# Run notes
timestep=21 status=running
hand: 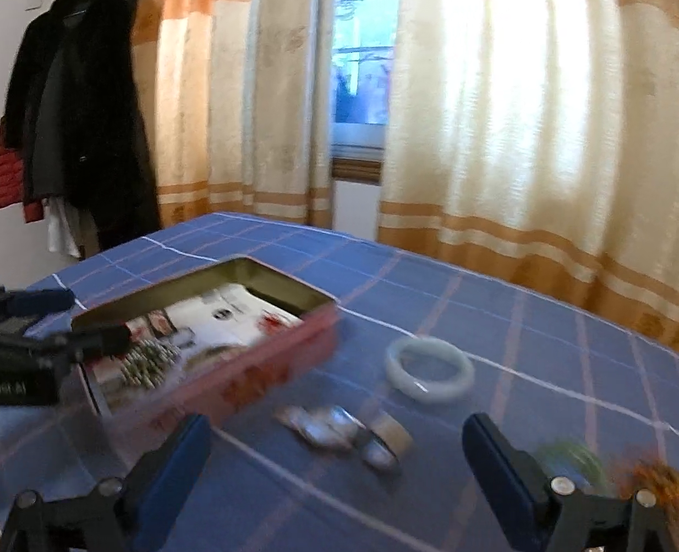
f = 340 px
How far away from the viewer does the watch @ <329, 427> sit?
It's roughly 19.8 cm from the lens.
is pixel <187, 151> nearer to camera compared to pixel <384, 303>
no
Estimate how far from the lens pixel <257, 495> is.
Depth: 15.3 cm.
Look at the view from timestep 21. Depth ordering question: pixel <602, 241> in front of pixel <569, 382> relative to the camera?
no
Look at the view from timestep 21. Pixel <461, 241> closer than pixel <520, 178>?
no
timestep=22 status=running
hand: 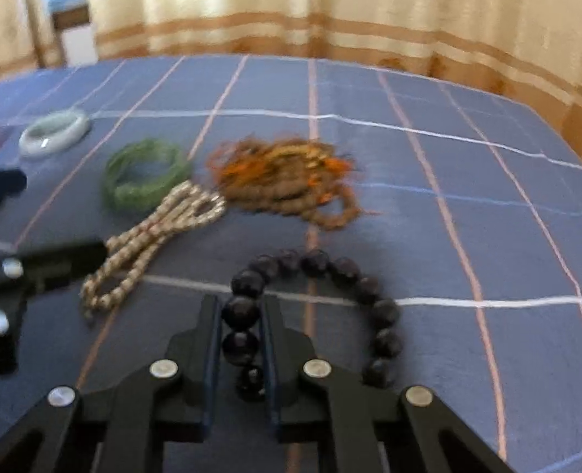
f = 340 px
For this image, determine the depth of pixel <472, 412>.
The camera is 11.4 cm from pixel <472, 412>.
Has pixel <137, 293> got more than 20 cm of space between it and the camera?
no
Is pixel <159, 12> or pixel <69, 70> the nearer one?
pixel <69, 70>
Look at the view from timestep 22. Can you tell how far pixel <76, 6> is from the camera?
Somewhere near 64.7 cm.
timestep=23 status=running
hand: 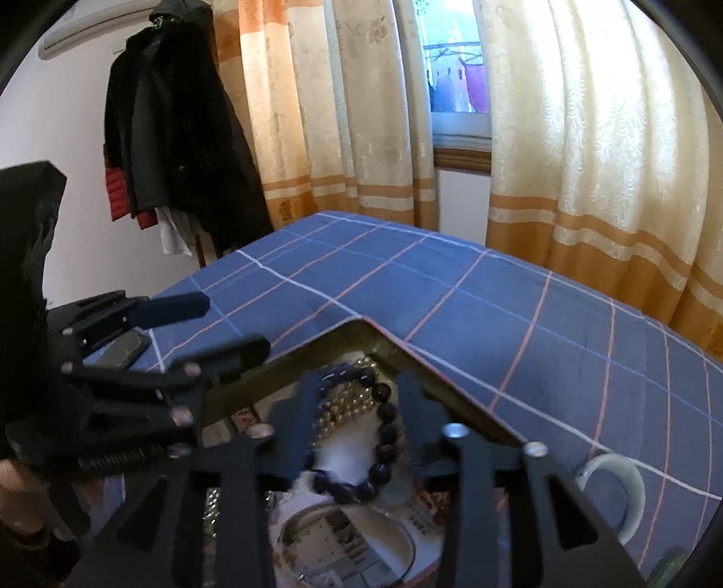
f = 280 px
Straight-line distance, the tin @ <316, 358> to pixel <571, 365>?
Best guess: 21.1 cm.
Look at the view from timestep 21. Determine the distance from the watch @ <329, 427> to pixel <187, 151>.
That's roughly 113.1 cm.
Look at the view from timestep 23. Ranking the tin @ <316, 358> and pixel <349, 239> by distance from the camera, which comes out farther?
The more distant is pixel <349, 239>.
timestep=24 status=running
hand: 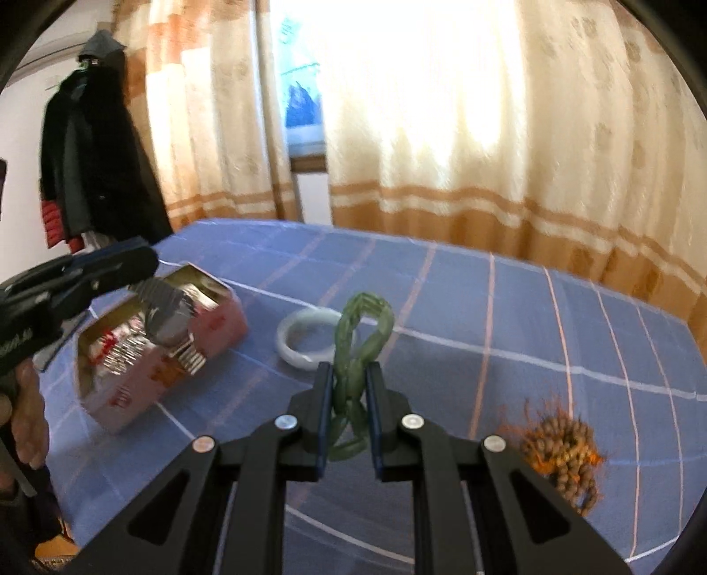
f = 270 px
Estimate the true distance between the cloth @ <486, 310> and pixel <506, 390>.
The distance is about 10.6 cm.
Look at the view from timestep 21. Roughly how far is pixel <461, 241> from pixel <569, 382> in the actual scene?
Somewhere around 52.0 cm.
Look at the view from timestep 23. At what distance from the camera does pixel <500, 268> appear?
29.0 cm from the camera.
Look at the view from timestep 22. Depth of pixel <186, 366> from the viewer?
Close to 7.5 cm.
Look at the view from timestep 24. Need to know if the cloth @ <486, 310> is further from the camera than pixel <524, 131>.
no
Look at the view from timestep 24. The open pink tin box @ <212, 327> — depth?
Close to 23.6 cm.
